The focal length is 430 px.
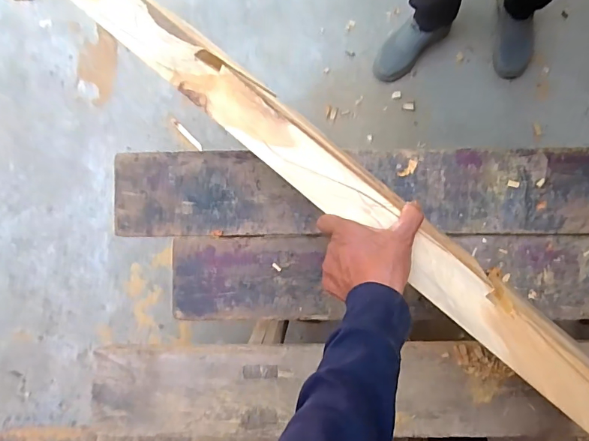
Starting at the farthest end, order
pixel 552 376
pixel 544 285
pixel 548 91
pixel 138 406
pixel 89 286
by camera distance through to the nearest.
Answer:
pixel 89 286 > pixel 548 91 > pixel 138 406 > pixel 544 285 > pixel 552 376

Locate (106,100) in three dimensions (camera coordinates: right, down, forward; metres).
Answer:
(-0.571, -0.366, 1.520)

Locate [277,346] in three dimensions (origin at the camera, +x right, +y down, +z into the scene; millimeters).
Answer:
(-26, 235, 779)

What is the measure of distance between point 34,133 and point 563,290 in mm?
1589

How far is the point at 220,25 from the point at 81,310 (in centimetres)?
98.8

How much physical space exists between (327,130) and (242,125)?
857 mm

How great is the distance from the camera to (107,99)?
4.986 feet

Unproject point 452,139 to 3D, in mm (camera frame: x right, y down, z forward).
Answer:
(477, -239, 1250)

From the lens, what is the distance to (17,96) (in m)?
1.584

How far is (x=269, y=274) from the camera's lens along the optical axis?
0.758 m

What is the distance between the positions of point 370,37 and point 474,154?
789mm

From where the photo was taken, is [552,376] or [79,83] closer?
[552,376]

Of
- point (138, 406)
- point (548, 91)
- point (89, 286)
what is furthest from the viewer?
point (89, 286)

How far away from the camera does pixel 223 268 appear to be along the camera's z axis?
0.776m

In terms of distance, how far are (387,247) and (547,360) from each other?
0.720 feet

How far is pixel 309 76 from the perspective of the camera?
1389mm

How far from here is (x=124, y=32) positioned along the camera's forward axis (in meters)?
0.585

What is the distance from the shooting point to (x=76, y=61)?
155.3 cm

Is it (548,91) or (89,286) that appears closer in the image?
(548,91)

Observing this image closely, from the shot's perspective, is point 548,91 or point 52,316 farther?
point 52,316

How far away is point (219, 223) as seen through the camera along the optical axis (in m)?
0.795

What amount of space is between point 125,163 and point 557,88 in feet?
4.040

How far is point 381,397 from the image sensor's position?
0.352 metres
